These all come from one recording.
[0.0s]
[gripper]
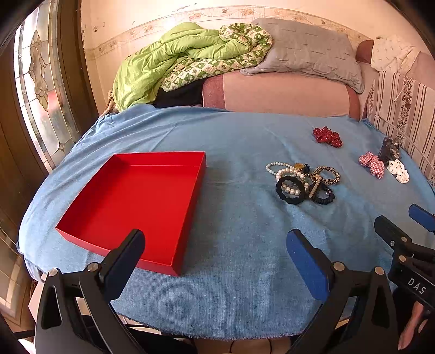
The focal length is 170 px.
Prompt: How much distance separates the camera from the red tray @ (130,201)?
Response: 10.8 inches

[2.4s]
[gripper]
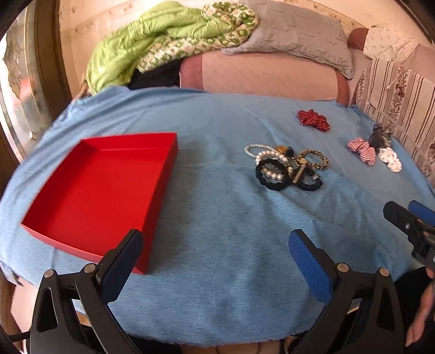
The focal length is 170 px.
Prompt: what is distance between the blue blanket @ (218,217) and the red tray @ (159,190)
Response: 3.2 inches

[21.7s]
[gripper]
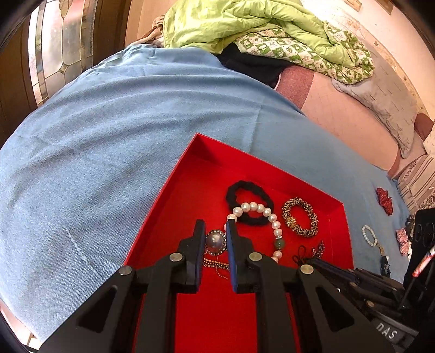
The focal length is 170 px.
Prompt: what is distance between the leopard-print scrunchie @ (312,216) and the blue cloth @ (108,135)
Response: 11.6 inches

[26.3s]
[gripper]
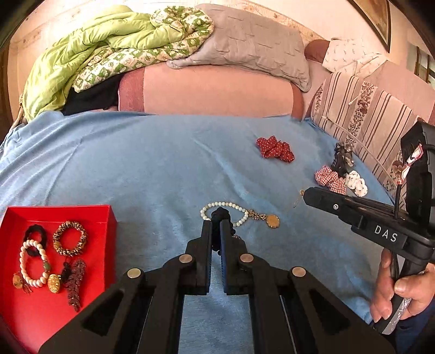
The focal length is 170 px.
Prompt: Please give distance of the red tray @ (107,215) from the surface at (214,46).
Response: 23.4 inches

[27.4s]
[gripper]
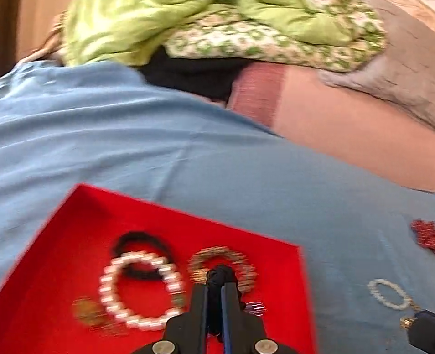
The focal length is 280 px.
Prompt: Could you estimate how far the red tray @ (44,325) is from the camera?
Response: 6.2 inches

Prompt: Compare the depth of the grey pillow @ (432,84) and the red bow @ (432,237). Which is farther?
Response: the grey pillow

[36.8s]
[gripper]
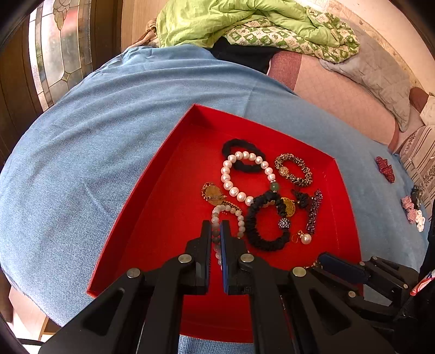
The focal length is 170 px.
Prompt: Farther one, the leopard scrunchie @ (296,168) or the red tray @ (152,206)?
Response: the leopard scrunchie

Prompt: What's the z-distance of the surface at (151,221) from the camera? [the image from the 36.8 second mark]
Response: 5.4 inches

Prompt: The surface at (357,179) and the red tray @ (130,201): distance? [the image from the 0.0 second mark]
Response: 19.0 inches

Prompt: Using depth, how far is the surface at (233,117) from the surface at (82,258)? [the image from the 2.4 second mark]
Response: 16.9 inches

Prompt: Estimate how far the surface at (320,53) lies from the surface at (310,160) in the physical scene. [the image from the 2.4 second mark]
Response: 25.4 inches

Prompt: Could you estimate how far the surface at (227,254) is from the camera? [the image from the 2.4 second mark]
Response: 6.6 inches

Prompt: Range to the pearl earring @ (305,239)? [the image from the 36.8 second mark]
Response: 5.9 inches

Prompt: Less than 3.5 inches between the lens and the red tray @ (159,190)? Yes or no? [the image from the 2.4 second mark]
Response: no

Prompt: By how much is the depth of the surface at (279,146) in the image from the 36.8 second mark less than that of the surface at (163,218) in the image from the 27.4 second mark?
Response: 1.5 inches

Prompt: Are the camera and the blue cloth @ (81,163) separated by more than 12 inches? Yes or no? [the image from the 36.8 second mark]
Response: no

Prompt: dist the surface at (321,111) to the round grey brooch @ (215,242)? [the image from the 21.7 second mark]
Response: 24.3 inches

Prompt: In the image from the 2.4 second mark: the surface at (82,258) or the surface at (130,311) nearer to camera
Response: the surface at (130,311)

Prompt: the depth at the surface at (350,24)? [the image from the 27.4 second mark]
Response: 22.6 inches

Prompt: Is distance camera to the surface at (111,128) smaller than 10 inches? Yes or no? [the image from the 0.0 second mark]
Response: no

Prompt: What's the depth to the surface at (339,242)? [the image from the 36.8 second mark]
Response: 6.3 inches

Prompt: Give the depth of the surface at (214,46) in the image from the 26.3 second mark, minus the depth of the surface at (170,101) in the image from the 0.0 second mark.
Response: -10.6 inches

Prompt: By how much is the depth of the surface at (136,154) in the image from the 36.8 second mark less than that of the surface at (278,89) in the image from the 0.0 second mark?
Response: 16.7 inches

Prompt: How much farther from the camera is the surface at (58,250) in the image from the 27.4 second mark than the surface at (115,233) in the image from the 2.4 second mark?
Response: 1.7 inches

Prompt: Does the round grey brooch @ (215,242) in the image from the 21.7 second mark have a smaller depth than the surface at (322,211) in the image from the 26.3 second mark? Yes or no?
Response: yes

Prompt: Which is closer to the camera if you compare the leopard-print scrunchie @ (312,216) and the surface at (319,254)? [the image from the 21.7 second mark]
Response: the surface at (319,254)

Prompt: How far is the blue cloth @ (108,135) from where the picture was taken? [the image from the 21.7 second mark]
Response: 7.0 inches

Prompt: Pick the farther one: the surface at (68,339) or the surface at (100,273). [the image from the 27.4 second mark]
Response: the surface at (100,273)

